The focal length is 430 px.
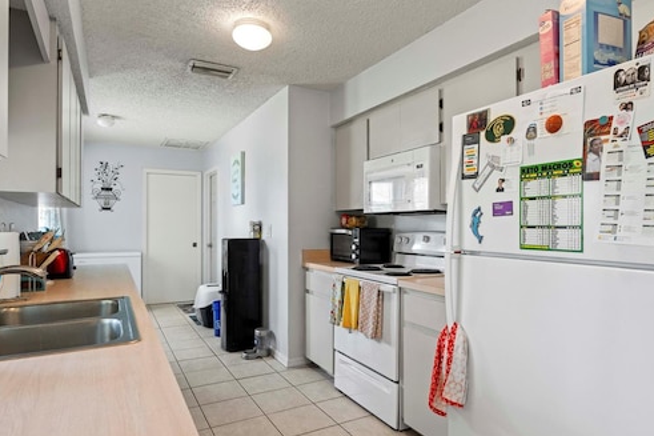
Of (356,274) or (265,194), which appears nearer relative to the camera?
(356,274)

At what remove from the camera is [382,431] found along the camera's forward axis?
97.5 inches

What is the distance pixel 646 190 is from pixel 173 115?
14.2 ft

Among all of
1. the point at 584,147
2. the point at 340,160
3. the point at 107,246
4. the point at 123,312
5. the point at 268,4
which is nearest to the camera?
the point at 584,147

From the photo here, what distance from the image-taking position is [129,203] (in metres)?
6.19

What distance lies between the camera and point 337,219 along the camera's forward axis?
378 cm

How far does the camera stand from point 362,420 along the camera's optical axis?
262 centimetres

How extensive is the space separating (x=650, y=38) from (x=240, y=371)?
3.32m

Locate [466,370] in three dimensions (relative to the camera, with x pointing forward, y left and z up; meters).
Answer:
(1.60, -0.53, -0.58)

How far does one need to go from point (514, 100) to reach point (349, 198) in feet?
7.01

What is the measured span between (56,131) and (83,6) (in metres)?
0.80

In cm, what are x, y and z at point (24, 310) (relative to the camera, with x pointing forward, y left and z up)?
(186, 129, -39)

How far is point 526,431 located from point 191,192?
597cm

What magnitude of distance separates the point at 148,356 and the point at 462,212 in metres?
1.19

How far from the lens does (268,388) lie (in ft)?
10.2

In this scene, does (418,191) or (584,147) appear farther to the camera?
(418,191)

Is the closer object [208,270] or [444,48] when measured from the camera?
[444,48]

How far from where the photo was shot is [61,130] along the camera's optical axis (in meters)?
2.08

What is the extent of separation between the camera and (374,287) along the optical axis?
8.51 feet

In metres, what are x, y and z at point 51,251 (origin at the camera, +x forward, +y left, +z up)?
(2.47, 1.56, -0.19)

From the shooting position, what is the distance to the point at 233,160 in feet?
16.3

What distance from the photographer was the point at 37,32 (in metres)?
1.82

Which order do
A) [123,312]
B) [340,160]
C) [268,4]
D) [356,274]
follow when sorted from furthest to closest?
[340,160]
[356,274]
[268,4]
[123,312]
